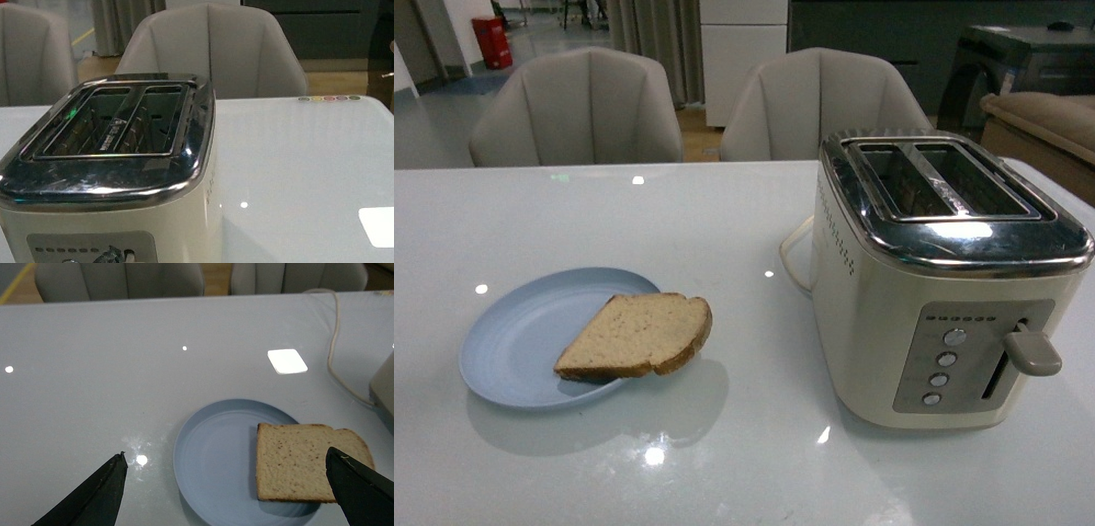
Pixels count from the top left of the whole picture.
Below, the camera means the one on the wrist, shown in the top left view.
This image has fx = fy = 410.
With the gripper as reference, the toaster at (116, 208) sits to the left.
